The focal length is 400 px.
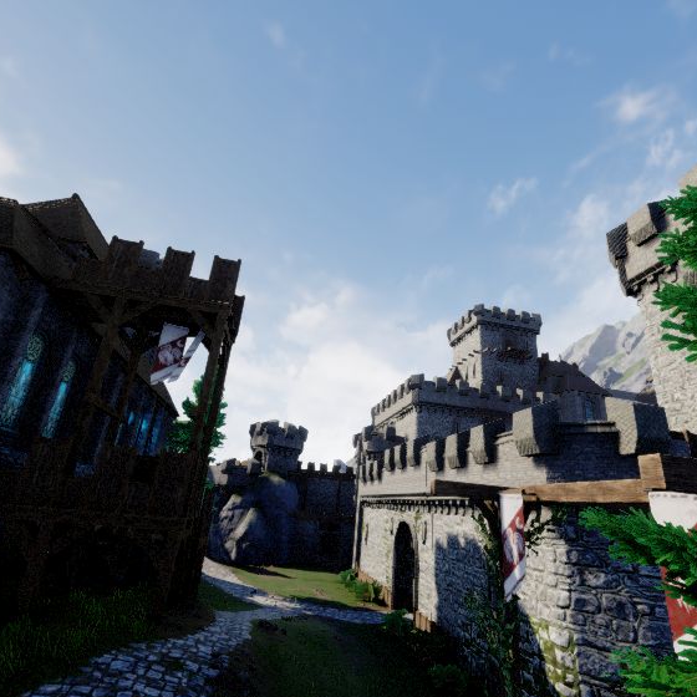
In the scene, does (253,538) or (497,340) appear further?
(497,340)

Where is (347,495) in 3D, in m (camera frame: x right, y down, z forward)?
(-0.10, 22.15, 59.06)

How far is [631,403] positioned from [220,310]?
15862 millimetres

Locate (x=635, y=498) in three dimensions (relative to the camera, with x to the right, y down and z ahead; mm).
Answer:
(4386, 2303, 6052)

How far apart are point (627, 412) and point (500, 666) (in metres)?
10.3

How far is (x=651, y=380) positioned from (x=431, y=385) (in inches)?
1527

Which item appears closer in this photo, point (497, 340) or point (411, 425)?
point (411, 425)

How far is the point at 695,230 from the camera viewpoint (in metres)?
3.29

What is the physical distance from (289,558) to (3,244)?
45.2m

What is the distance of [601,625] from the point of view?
1352 centimetres

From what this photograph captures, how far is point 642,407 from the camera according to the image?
1438cm

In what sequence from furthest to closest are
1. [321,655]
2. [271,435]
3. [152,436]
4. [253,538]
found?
[271,435] > [253,538] > [152,436] > [321,655]

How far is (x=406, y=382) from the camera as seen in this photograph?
174 feet

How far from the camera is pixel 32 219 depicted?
16744 mm

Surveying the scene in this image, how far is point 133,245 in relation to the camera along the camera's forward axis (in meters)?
16.3

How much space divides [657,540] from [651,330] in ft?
78.3

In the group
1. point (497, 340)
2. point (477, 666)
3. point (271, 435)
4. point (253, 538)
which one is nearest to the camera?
point (477, 666)

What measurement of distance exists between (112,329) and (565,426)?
707 inches

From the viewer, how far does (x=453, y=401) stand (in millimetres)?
51115

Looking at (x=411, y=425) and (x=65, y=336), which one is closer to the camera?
(x=65, y=336)

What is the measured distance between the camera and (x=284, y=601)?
29.6 metres

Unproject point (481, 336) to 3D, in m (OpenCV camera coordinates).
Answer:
(20.79, -1.75, 62.63)

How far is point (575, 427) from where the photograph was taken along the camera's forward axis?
15639 mm
